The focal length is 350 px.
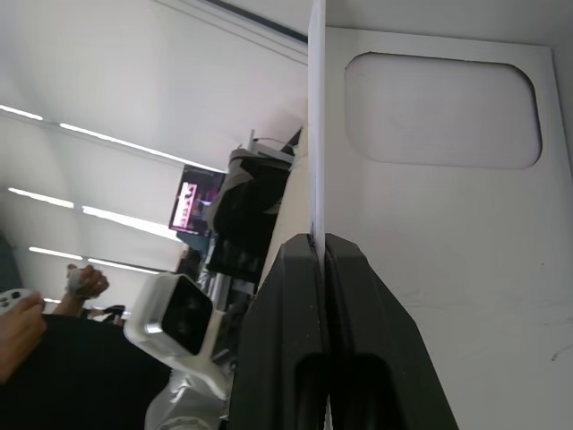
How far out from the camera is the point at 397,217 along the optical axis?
130 millimetres

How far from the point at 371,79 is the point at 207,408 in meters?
0.26

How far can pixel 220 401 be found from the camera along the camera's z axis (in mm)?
272

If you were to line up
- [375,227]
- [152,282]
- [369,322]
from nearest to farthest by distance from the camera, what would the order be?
[369,322], [375,227], [152,282]

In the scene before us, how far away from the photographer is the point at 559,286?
5.02 inches

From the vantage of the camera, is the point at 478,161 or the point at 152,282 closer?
the point at 478,161

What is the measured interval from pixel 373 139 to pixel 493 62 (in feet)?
0.23

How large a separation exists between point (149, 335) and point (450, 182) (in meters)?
0.18

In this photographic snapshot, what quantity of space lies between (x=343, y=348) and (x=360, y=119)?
4.08 inches

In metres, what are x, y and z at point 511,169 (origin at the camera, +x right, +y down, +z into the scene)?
(0.093, -0.018, 0.141)

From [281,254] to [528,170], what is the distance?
119 mm

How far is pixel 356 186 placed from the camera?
0.13m

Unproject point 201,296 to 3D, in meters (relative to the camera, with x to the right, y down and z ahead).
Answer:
(-0.054, 0.055, 0.238)

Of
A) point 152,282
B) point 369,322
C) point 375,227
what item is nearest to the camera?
point 369,322

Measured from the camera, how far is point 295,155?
27.45 inches

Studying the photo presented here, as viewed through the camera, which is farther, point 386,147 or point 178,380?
point 178,380

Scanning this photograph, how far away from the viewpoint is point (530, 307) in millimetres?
125

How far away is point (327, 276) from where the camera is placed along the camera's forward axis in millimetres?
77

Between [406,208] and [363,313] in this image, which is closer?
[363,313]

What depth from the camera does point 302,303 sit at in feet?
0.21

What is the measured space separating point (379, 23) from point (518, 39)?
0.07 meters

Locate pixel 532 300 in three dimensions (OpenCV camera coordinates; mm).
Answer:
(90, 31, 126)

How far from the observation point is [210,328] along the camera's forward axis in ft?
0.78
